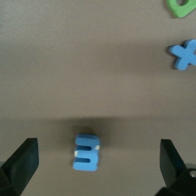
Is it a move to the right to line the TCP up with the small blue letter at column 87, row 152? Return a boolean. False
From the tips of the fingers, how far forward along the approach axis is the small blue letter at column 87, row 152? 4 cm
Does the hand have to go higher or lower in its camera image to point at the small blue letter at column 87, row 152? Down
